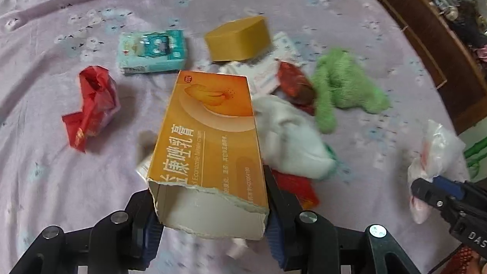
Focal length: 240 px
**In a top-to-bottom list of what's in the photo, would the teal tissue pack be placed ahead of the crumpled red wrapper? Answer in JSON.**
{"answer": "yes"}

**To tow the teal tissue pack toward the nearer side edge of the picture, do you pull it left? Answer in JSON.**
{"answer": "yes"}

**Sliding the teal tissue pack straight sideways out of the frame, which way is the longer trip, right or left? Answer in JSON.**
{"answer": "right"}

